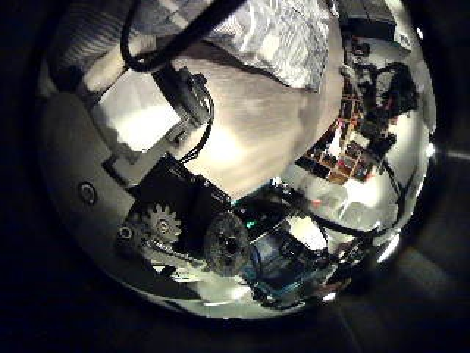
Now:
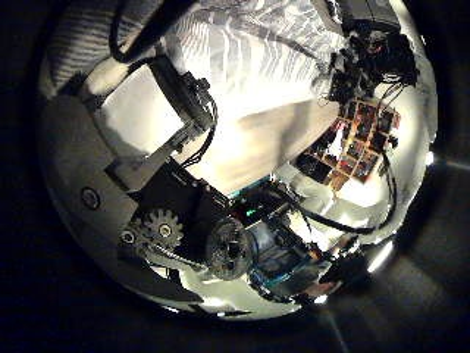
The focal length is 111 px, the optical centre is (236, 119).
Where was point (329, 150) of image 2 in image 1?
[328, 151]
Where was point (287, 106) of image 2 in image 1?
[296, 85]
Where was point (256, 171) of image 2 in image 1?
[260, 173]
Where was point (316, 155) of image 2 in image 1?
[313, 156]
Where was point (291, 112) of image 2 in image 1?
[301, 94]
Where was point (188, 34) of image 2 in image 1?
out of view
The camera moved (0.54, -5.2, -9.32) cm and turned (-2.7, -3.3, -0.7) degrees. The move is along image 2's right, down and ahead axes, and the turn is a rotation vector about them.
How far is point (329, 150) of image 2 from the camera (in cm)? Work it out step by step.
Same point in image 1: (328, 151)
Lens distortion: too large to triangulate
Depth by eye: about 123.5 cm
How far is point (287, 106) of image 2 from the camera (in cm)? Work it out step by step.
Same point in image 1: (296, 85)
Lens distortion: too large to triangulate
Depth by eye: about 32.4 cm
